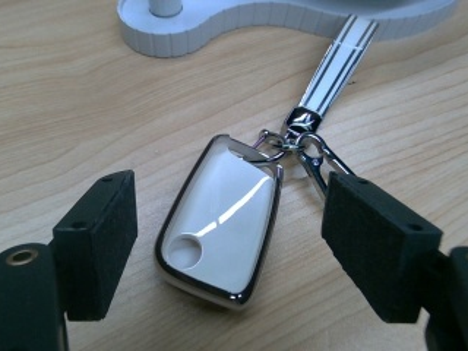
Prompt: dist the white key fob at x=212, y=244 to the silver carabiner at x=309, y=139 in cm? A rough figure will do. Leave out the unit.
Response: 7

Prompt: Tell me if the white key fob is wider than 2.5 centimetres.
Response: Yes.

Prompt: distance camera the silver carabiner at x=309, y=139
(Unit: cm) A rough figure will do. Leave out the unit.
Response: 15

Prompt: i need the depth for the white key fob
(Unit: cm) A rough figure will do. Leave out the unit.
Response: 12

